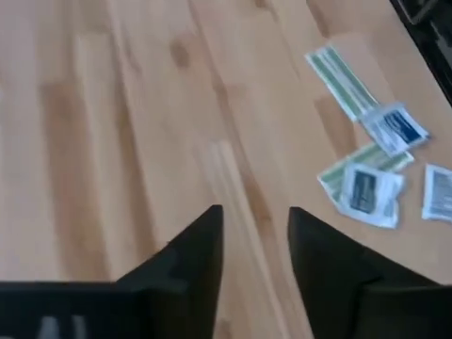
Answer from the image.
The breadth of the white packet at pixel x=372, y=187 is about 5.0 centimeters.
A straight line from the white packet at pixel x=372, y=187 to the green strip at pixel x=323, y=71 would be 13.2 centimeters long.
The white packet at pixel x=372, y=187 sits 27.8 centimeters from the camera.
